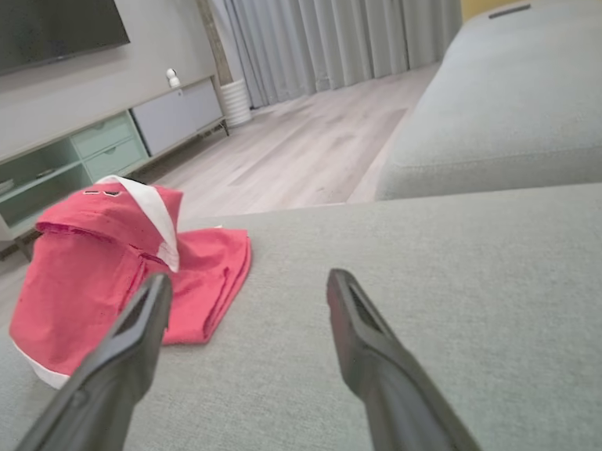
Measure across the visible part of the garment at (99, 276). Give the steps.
Actual size: about 21.6 cm
Edge pixels: (18, 302), (246, 232)
Apparent size = sqrt((246 - 18)^2 + (302 - 232)^2) = 239 px
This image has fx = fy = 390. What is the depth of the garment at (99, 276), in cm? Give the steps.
Distance = focal length * actual size / apparent size = 390 * 21.6 / 239 = 35.2 cm
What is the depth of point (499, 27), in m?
1.321
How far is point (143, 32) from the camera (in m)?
2.932
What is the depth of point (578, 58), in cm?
67.8
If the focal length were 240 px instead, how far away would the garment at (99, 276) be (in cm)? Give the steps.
Distance = focal length * actual size / apparent size = 240 * 21.6 / 239 = 21.7 cm
